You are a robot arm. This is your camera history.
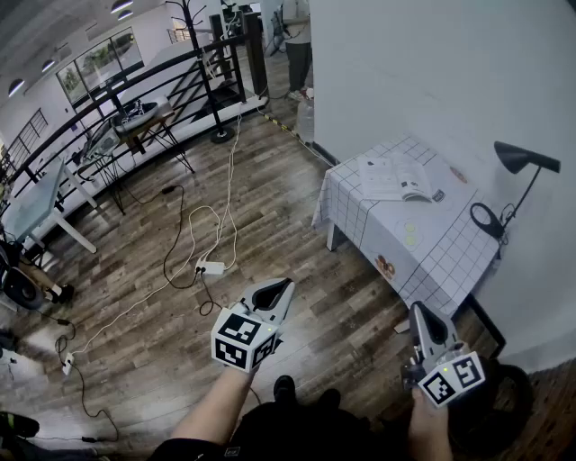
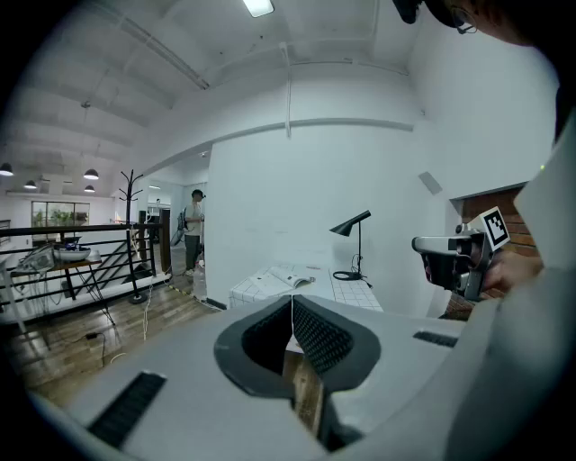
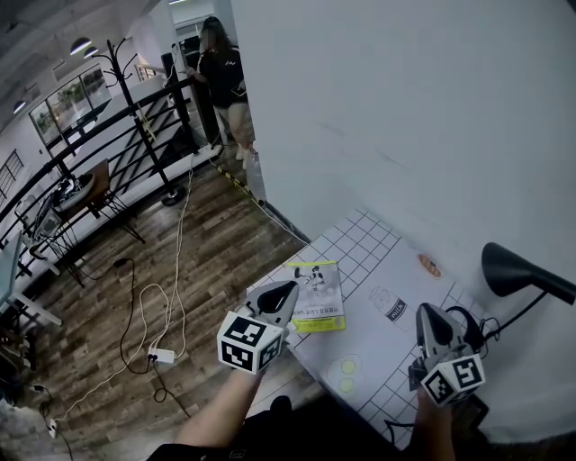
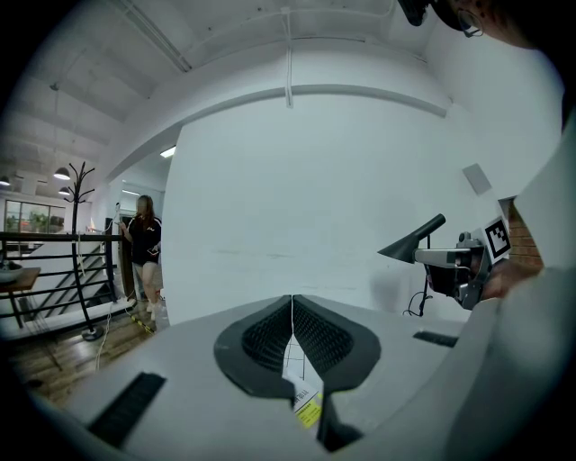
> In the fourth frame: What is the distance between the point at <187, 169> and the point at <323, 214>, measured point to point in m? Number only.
1.049
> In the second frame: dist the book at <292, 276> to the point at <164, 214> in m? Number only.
2.580
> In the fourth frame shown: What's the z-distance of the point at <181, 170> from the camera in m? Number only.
0.874
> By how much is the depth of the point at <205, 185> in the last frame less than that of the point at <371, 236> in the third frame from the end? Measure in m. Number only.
0.250
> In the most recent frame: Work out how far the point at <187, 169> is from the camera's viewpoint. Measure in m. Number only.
0.859
